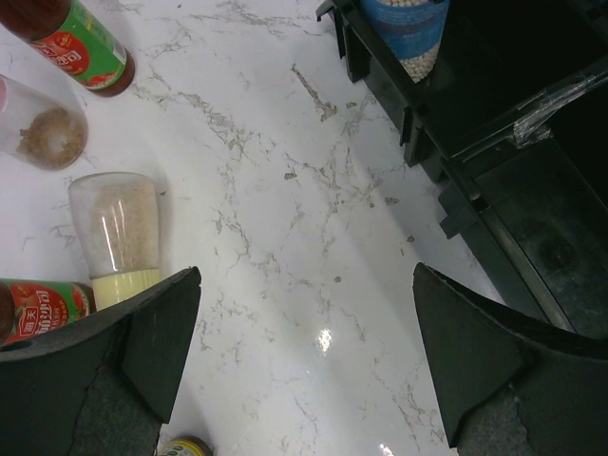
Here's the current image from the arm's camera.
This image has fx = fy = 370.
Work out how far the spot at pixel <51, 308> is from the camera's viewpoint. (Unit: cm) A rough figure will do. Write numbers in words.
twenty-six centimetres
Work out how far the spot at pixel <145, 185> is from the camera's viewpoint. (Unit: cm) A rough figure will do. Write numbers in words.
twenty-nine centimetres
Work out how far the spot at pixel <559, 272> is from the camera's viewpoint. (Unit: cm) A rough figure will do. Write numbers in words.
twenty-seven centimetres
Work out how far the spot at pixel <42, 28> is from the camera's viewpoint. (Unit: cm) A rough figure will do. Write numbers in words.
twenty-seven centimetres
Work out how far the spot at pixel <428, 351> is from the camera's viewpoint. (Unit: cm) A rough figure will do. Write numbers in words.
thirteen centimetres
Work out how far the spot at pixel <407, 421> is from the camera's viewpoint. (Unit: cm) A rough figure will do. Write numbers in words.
twenty-six centimetres
